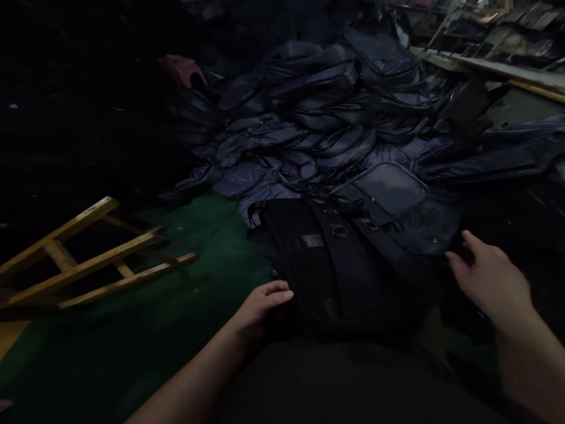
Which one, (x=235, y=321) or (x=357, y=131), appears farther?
(x=357, y=131)

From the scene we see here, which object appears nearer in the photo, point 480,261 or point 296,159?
point 480,261

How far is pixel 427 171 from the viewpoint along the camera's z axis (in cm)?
84.3

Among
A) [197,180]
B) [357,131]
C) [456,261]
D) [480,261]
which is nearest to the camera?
[480,261]

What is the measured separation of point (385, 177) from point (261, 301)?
2.716 feet

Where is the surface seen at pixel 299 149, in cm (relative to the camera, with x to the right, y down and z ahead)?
(10.3, -47.3, 106.3)

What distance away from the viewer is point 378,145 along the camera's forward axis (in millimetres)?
1073

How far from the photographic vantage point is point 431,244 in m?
0.914

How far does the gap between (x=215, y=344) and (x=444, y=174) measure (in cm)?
110.0

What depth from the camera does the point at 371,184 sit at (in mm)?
845

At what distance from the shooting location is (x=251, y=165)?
1.215 m

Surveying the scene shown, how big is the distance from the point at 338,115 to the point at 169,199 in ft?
3.628

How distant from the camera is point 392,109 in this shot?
0.929 meters

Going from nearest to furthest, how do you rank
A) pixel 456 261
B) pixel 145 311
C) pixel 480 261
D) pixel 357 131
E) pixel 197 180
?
pixel 480 261
pixel 456 261
pixel 145 311
pixel 357 131
pixel 197 180

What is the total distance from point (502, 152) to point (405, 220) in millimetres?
512

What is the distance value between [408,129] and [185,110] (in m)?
1.382

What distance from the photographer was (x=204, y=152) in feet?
4.441

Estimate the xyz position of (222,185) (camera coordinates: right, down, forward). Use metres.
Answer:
(-0.354, -0.208, 1.176)

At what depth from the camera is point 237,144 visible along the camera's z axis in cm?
123.2

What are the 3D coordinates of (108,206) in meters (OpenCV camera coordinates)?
(-0.625, -0.024, 0.763)

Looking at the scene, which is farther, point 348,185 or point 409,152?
point 409,152

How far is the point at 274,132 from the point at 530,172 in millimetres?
1135

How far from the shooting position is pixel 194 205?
1165mm
